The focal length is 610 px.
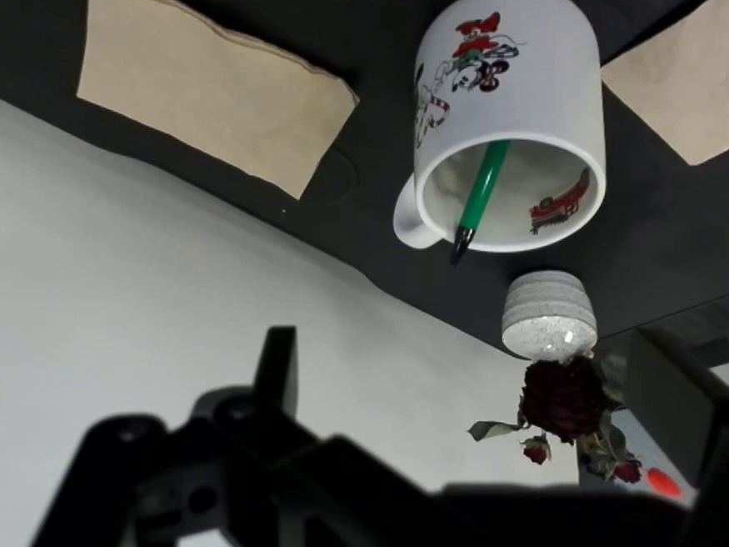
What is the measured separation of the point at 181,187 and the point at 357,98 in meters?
0.267

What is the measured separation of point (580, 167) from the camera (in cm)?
30.9

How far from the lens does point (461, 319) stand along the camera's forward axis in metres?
0.606

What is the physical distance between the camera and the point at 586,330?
48.6cm

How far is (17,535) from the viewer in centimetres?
46.3

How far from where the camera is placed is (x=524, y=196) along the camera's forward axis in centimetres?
33.4

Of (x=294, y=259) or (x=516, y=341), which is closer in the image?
(x=516, y=341)

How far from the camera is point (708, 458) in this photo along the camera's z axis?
0.418ft

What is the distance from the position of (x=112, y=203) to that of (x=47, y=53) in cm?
18.6

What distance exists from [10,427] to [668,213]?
1.722ft

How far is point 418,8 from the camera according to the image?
33.0cm

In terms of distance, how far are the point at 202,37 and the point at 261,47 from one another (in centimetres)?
3.3

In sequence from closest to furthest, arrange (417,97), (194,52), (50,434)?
(417,97), (194,52), (50,434)

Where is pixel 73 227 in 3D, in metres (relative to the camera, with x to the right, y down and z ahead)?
(-0.254, -0.040, 0.526)

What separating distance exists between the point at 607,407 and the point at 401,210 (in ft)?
0.779

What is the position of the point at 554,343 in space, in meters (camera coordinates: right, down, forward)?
(0.151, 0.056, 0.491)

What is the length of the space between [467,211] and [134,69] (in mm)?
226

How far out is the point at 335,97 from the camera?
1.242 feet

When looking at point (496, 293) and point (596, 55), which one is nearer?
point (596, 55)

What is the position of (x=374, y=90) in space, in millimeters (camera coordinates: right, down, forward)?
(6, -113, 379)

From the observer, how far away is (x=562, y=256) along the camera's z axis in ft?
1.651

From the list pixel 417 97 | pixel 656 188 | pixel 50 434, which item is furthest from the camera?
pixel 50 434

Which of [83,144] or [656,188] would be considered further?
[83,144]
